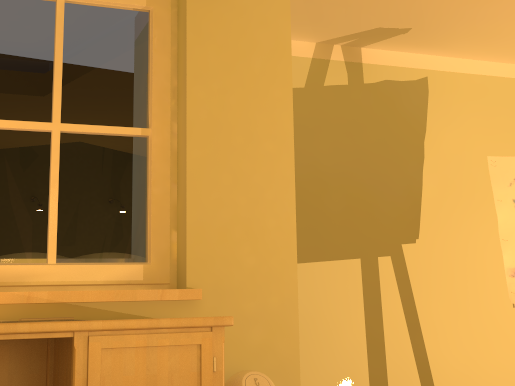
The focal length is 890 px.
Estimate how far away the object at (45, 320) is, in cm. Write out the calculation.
Opposite edges: (14, 320), (70, 318)
Physical span ≈ 17.1 cm
Span in pixels = √((70 - 14)² + (320 - 318)²) = 56 px
Distance = focal length × physical span / span in pixels = 890 × 17.1 / 56 = 271.8 cm
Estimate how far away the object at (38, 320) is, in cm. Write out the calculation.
Opposite edges: (0, 322), (88, 320)
Physical span ≈ 27.9 cm
Span in pixels = √((88 - 0)² + (322 - 320)²) = 88 px
Distance = focal length × physical span / span in pixels = 890 × 27.9 / 88 = 282.2 cm
